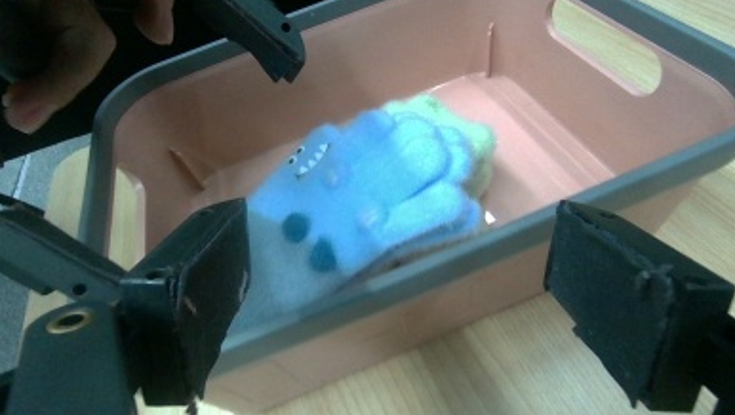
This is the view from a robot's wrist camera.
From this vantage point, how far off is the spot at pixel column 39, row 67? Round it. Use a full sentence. From the viewpoint of this photo, the spot at pixel column 39, row 67 is 14 cm away.
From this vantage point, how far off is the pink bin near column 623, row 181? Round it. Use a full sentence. From the viewpoint of this photo, the pink bin near column 623, row 181 is 14 cm away.
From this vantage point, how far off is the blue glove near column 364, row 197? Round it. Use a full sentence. From the viewpoint of this photo, the blue glove near column 364, row 197 is 18 cm away.
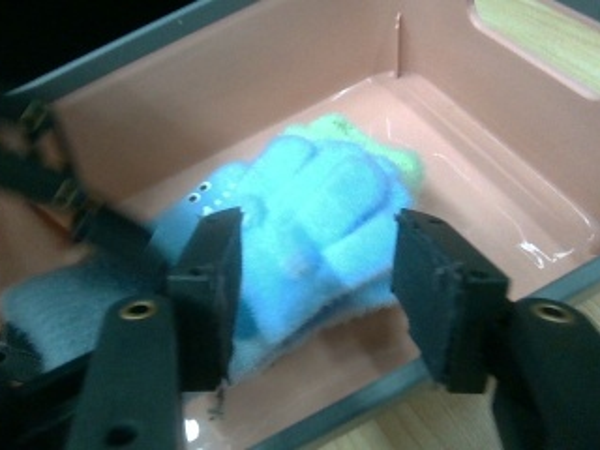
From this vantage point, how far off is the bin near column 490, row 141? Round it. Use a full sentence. From the viewpoint of this photo, the bin near column 490, row 141 is 22 cm away.
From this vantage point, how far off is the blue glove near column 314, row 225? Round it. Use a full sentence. From the viewpoint of this photo, the blue glove near column 314, row 225 is 13 cm away.
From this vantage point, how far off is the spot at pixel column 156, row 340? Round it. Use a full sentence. From the viewpoint of this photo, the spot at pixel column 156, row 340 is 6 cm away.
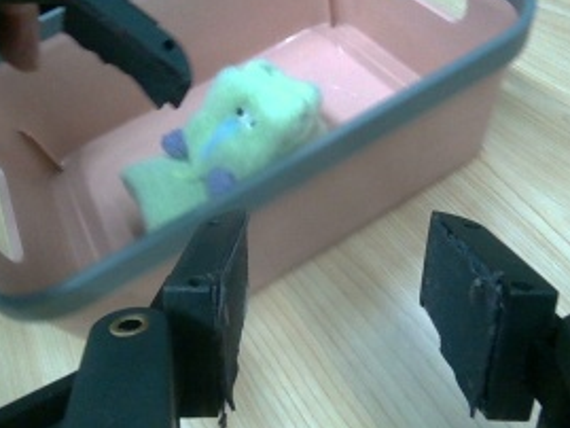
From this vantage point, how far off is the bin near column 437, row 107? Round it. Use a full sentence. From the viewpoint of this photo, the bin near column 437, row 107 is 19 cm away.
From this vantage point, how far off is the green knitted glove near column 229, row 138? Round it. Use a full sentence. From the viewpoint of this photo, the green knitted glove near column 229, row 138 is 24 cm away.
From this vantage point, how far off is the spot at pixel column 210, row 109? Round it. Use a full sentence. From the viewpoint of this photo, the spot at pixel column 210, row 109 is 25 cm away.
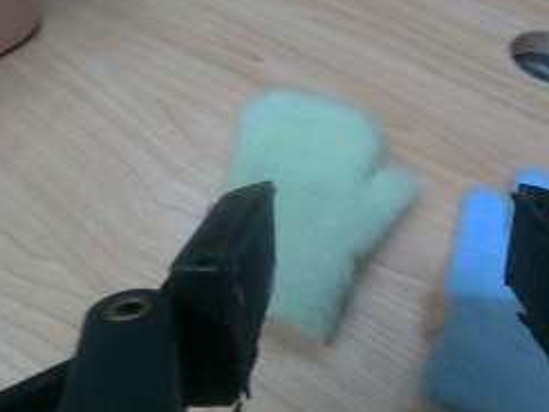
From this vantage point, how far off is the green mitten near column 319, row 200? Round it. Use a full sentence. From the viewpoint of this photo, the green mitten near column 319, row 200 is 20 cm away.
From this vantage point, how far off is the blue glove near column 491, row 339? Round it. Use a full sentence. From the viewpoint of this photo, the blue glove near column 491, row 339 is 17 cm away.
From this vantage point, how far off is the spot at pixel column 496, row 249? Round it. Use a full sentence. From the viewpoint of this photo, the spot at pixel column 496, row 249 is 20 cm away.
